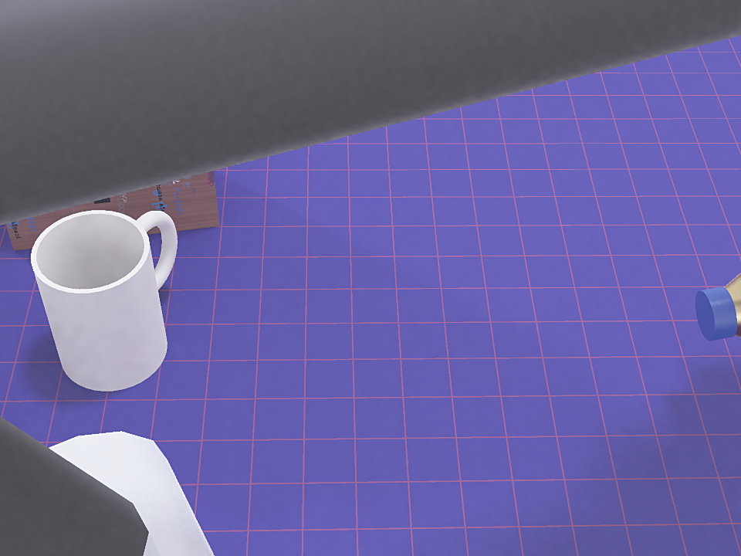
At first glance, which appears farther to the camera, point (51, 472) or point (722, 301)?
point (722, 301)

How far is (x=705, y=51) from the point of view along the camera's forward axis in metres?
0.949

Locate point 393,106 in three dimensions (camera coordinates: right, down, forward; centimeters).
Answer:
(0.6, -4.9, 30.6)

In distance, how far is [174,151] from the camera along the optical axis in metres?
0.278

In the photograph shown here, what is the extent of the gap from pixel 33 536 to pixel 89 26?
19.6 centimetres

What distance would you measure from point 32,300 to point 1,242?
64 mm

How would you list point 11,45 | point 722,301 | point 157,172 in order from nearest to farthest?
point 11,45 → point 157,172 → point 722,301

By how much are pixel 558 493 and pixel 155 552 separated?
28.2 cm

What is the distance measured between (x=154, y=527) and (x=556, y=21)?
26.5cm

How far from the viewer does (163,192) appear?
75.0 cm

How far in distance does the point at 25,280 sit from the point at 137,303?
14.3cm

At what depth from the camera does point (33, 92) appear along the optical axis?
0.818 ft

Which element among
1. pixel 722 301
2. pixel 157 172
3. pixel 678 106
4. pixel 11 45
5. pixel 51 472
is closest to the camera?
pixel 11 45

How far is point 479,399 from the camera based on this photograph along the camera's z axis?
2.241 ft

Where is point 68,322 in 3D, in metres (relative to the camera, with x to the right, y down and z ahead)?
(-0.178, 0.026, 0.636)

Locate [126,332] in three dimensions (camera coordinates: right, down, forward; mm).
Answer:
(-147, 33, 648)

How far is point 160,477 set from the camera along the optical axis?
1.569 ft

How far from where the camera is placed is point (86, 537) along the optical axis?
39.8cm

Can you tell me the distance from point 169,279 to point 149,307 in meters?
0.094

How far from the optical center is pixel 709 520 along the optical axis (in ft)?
2.057

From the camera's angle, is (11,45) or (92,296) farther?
(92,296)

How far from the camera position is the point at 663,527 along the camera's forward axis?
0.623 m
